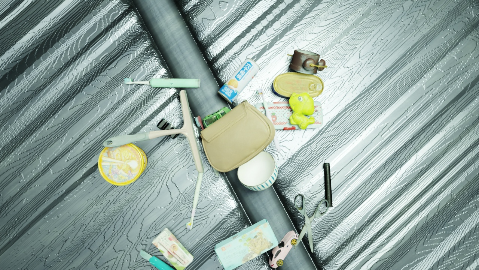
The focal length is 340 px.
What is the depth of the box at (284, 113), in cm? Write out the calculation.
Edges: (254, 107), (322, 107)
True size ≈ 19.8 cm
Apparent size = 322 - 254 = 68 px
Depth = focal length * true size / apparent size = 340 * 19.8 / 68 = 99.0 cm
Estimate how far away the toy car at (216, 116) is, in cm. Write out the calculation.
Edges: (203, 124), (228, 107)
True size ≈ 9.0 cm
Apparent size = sqrt((228 - 203)^2 + (124 - 107)^2) = 30 px
Depth = focal length * true size / apparent size = 340 * 9.0 / 30 = 102.0 cm
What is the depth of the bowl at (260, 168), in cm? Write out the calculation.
Edges: (240, 182), (274, 159)
True size ≈ 11.6 cm
Apparent size = sqrt((274 - 240)^2 + (182 - 159)^2) = 41 px
Depth = focal length * true size / apparent size = 340 * 11.6 / 41 = 96.2 cm
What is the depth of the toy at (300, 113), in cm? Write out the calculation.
Edges: (303, 92), (303, 129)
True size ≈ 10.5 cm
Apparent size = 129 - 92 = 37 px
Depth = focal length * true size / apparent size = 340 * 10.5 / 37 = 96.5 cm
